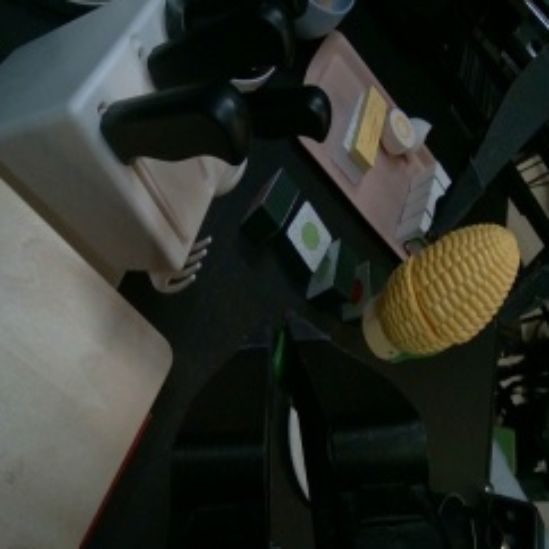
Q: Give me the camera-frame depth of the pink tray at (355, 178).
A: About 368 mm.
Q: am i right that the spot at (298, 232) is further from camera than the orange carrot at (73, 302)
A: Not found.
